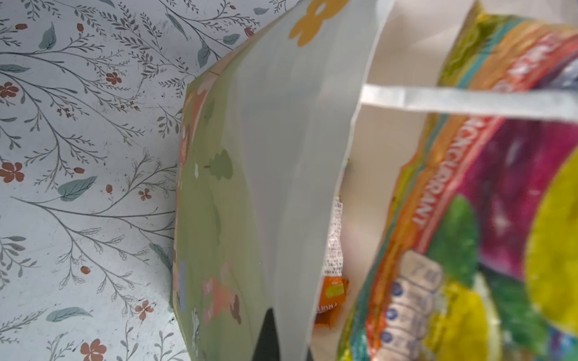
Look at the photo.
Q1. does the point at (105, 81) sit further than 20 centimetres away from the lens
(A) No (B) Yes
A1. (B)

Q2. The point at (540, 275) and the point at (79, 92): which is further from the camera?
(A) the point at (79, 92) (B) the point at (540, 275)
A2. (A)

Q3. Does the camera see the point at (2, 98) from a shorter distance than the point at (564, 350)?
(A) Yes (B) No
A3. (B)

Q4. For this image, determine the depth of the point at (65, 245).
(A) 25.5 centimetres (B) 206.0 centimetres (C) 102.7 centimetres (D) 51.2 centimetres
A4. (A)

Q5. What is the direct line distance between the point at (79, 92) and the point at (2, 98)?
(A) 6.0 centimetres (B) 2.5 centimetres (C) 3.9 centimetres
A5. (A)

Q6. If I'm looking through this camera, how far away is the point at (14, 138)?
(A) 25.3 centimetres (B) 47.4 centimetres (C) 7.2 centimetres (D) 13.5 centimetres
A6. (A)

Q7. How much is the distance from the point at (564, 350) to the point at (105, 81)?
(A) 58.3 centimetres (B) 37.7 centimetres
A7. (B)

